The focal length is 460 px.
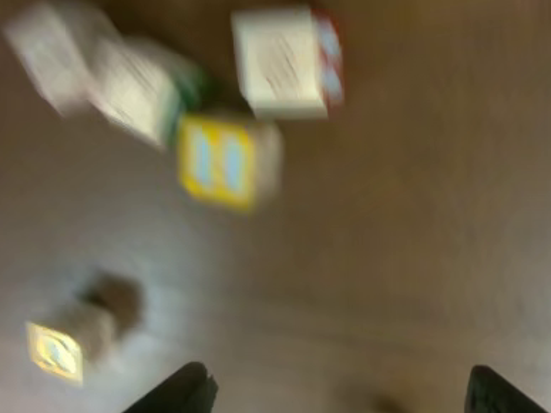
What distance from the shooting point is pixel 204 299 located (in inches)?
10.17

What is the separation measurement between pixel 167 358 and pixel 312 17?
0.214 metres

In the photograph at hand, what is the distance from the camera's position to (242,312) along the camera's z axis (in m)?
0.252

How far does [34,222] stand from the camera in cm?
28.7

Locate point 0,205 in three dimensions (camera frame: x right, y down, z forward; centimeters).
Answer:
(-16.0, 0.0, 29.3)

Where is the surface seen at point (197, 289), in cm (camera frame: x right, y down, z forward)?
(-4.2, 4.6, 25.8)

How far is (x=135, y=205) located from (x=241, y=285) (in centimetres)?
7.0

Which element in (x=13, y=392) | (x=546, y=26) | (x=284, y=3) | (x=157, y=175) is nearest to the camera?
(x=546, y=26)

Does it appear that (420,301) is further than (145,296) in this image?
No

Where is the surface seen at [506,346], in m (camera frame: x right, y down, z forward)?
(0.107, 0.065, 0.201)

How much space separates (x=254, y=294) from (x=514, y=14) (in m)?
0.174

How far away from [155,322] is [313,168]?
139 millimetres

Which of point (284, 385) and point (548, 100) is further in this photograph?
point (284, 385)

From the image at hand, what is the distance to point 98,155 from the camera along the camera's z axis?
0.831ft

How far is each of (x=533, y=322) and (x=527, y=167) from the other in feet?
0.236

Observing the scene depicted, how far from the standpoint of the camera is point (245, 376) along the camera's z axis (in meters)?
0.266

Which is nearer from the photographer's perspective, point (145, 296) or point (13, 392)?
point (145, 296)

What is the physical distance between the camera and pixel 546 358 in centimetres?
19.5

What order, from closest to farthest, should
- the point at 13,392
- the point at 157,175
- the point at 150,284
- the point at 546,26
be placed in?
the point at 546,26, the point at 157,175, the point at 150,284, the point at 13,392

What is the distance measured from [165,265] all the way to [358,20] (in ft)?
0.528

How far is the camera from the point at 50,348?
271 millimetres

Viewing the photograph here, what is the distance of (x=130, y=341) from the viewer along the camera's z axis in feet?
0.954

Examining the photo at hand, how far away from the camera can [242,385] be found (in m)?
0.269
